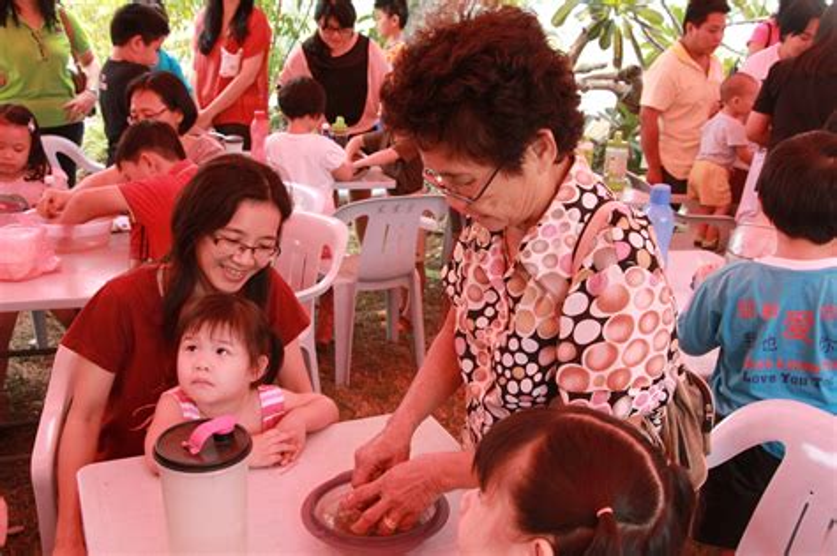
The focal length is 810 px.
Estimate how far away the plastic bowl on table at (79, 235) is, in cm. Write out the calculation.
Endpoints: (48, 237), (111, 231)
True size ≈ 20.8 cm
Apparent size = √((111 − 48)² + (237 − 231)²) = 63 px
Distance from the camera = focal length × true size / apparent size = 810 × 20.8 / 63 = 267.4 cm
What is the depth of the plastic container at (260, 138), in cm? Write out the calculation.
Endpoints: (259, 110), (259, 160)
True size ≈ 24.8 cm
Apparent size = 160 − 110 = 50 px
Distance from the camera = focal length × true size / apparent size = 810 × 24.8 / 50 = 401.8 cm
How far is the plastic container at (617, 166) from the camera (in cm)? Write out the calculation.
Endpoints: (618, 130), (613, 191)
True size ≈ 25.6 cm
Apparent size = √((618 − 613)² + (191 − 130)²) = 61 px
Distance from the camera = focal length × true size / apparent size = 810 × 25.6 / 61 = 339.9 cm
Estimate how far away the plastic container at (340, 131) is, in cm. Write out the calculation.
Endpoints: (335, 117), (345, 146)
True size ≈ 17.2 cm
Apparent size = √((345 − 335)² + (146 − 117)²) = 31 px
Distance from the camera = focal length × true size / apparent size = 810 × 17.2 / 31 = 449.4 cm
